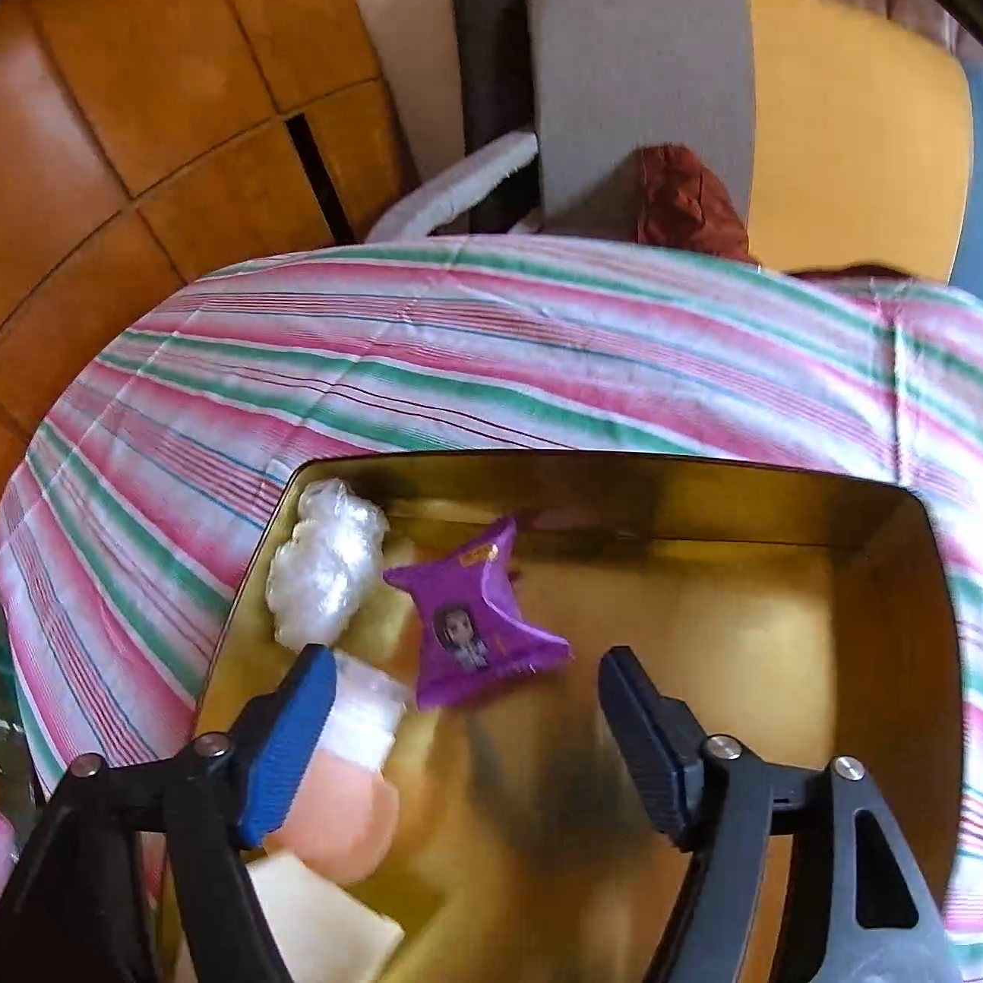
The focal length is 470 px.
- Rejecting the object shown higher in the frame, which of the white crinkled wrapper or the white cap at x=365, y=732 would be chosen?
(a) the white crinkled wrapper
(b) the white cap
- b
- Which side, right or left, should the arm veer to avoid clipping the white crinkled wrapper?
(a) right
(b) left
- a
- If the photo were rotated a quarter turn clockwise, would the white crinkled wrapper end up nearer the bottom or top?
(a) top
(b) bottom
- a
